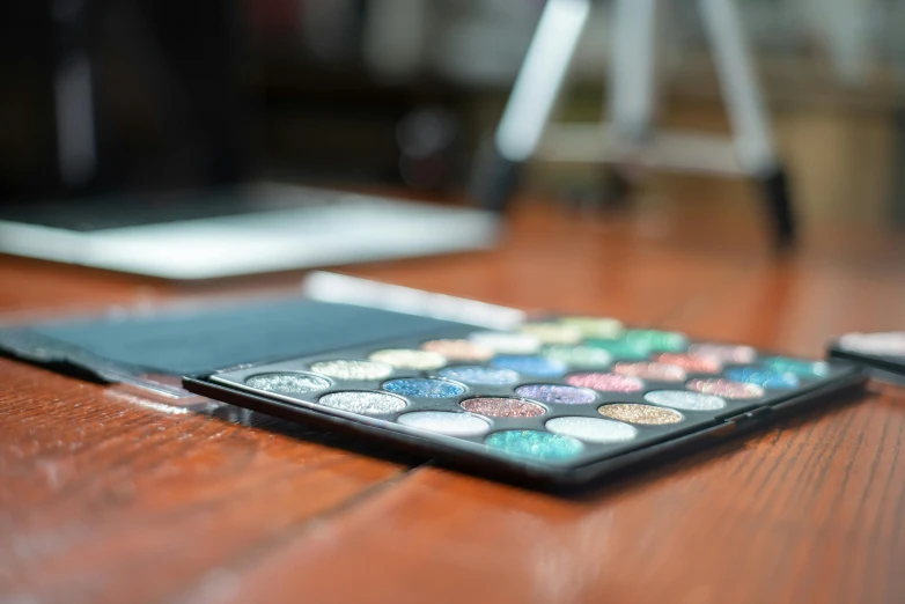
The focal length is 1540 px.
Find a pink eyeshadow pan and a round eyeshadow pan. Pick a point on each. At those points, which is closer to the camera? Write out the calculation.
Pink eyeshadow pan: at (692, 362), depth ≈ 55.1 cm
Round eyeshadow pan: at (535, 444), depth ≈ 43.1 cm
Compare the depths: 43.1 < 55.1
Closer: round eyeshadow pan
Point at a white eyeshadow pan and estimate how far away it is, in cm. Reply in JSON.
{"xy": [446, 422], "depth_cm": 45.1}
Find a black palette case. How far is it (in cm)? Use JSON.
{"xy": [535, 396], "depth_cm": 48.7}
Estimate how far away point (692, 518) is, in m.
0.412
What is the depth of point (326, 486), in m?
0.422
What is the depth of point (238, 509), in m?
0.402
